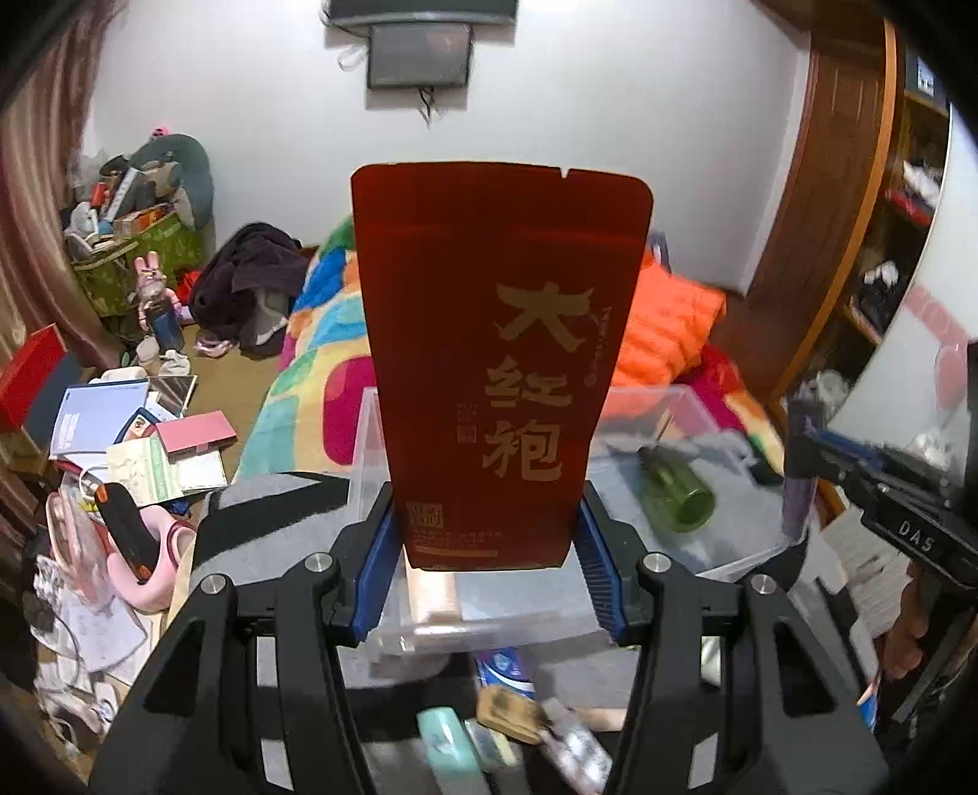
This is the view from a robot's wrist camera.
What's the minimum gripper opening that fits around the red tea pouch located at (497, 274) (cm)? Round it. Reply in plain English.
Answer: Measured across, the red tea pouch located at (497, 274) comes to 5 cm.
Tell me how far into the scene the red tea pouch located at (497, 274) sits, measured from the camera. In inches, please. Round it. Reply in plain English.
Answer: The red tea pouch located at (497, 274) lies at roughly 3 in from the camera.
